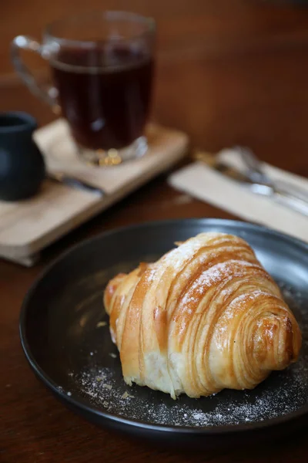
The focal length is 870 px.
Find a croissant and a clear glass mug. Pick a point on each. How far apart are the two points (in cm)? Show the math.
Croissant: pixel (201, 319), depth ≈ 52.0 cm
Clear glass mug: pixel (98, 81), depth ≈ 72.2 cm
Offset in the image plane ≈ 19.2 cm
Depth offset = 72.2 - 52.0 = 20.2 cm
Straight-line distance = sqrt(offset in the image plane^2 + depth offset^2) = sqrt(19.2^2 + 20.2^2) = 27.9 cm
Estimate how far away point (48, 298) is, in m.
0.577
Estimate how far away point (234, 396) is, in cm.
52.2
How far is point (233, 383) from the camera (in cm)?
51.5
